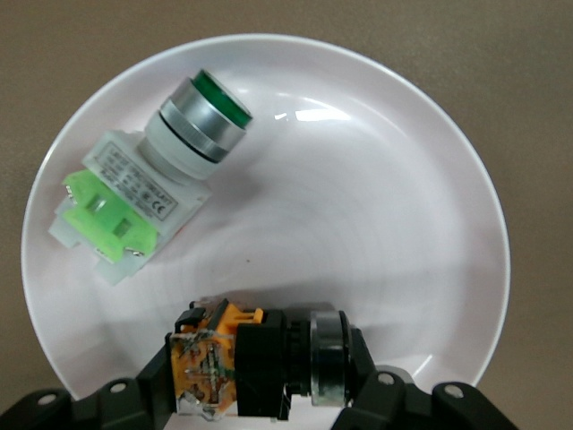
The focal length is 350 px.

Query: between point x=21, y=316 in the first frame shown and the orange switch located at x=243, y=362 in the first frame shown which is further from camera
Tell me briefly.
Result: Probably point x=21, y=316 in the first frame shown.
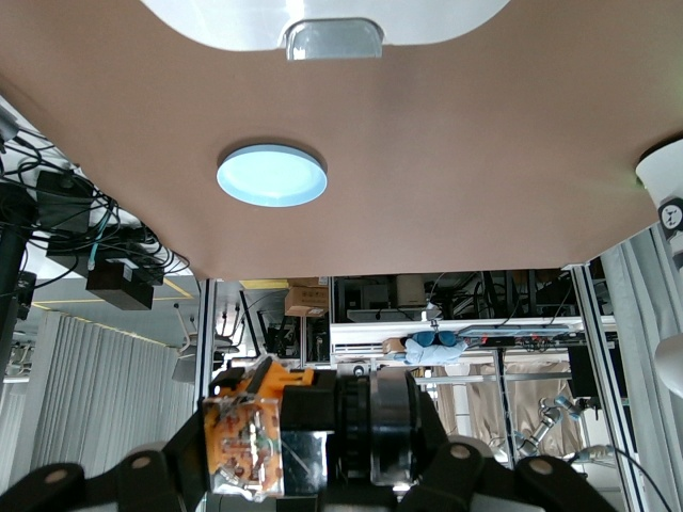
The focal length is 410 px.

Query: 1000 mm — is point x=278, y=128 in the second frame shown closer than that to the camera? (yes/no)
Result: Yes
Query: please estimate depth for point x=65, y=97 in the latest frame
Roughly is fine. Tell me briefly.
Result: 531 mm from the camera.
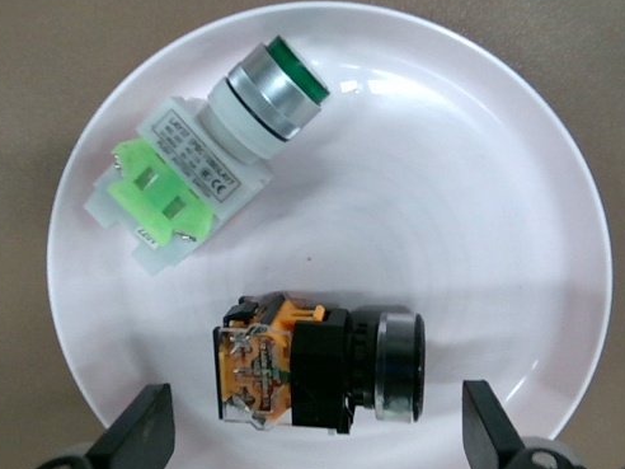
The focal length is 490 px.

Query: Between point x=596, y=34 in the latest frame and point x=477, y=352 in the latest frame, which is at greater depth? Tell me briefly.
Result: Point x=477, y=352 in the latest frame.
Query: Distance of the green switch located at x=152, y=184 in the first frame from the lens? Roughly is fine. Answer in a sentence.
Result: It's about 111 mm away.
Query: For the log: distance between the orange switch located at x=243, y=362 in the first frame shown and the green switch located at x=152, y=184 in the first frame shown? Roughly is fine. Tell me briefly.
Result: About 68 mm.
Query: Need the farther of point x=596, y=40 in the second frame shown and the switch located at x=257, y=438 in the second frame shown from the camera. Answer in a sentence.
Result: Point x=596, y=40 in the second frame shown is farther.
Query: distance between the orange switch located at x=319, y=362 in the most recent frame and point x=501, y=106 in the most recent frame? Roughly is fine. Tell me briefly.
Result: approx 99 mm
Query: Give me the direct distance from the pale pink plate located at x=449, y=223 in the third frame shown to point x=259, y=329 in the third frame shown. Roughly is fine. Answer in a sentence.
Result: They're about 73 mm apart.
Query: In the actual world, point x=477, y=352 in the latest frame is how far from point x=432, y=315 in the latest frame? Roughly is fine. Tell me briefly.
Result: Around 22 mm.
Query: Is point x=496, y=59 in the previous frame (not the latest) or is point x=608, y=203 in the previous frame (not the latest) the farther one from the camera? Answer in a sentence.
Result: Point x=608, y=203 in the previous frame (not the latest) is further.
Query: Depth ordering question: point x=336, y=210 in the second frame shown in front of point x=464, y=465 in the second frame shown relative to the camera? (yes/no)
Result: No
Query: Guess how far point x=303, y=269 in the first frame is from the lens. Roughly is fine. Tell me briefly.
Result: Approximately 144 mm.
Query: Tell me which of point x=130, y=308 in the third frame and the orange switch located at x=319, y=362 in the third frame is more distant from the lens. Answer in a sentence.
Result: Point x=130, y=308 in the third frame is more distant.
